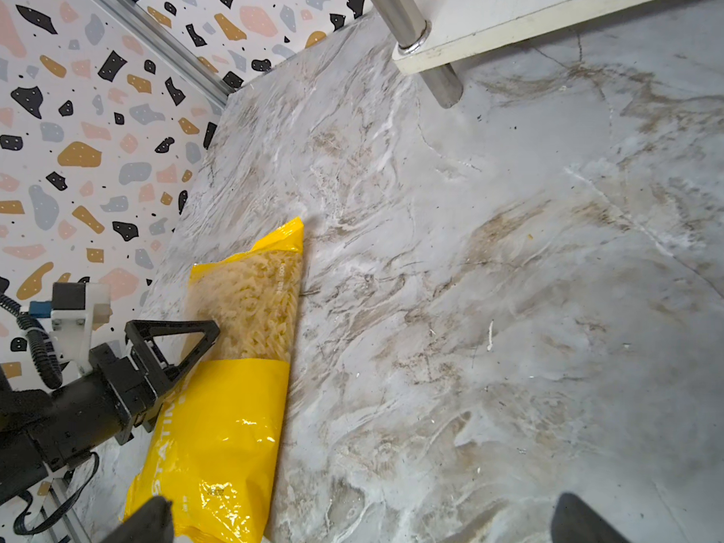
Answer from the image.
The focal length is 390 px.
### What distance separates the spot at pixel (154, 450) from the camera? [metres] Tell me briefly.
Measured from the camera, the spot at pixel (154, 450) is 0.350 m away.

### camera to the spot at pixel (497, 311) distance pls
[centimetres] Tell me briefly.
The camera is separated from the spot at pixel (497, 311) by 25.4 cm.

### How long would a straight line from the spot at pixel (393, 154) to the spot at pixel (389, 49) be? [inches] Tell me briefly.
Between the spot at pixel (393, 154) and the spot at pixel (389, 49), the distance is 6.4 in.

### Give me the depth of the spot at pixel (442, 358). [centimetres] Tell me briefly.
Looking through the camera, the spot at pixel (442, 358) is about 26.6 cm away.

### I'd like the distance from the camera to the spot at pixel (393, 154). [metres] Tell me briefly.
The camera sees the spot at pixel (393, 154) at a depth of 0.389 m.

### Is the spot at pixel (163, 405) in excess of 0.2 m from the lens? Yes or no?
Yes

